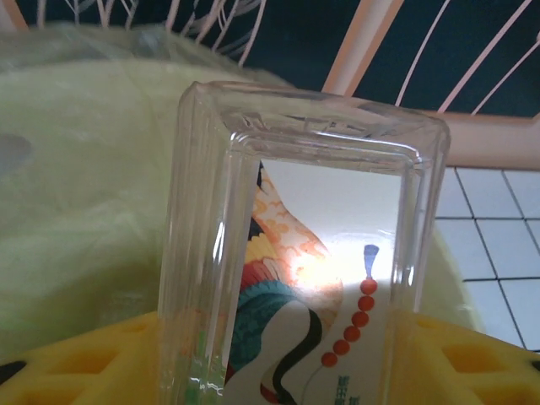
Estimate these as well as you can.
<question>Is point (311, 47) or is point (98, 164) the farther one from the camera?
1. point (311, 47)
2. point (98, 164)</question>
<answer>1.</answer>
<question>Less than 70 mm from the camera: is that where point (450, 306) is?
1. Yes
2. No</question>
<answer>2.</answer>
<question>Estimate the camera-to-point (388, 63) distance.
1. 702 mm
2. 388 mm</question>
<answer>2.</answer>
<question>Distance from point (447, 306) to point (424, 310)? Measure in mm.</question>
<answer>10 mm.</answer>
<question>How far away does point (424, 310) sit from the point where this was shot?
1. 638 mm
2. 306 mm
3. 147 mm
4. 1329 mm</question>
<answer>3.</answer>
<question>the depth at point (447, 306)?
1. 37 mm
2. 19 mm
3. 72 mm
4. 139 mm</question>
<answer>4.</answer>
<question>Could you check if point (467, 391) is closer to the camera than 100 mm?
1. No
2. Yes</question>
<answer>2.</answer>
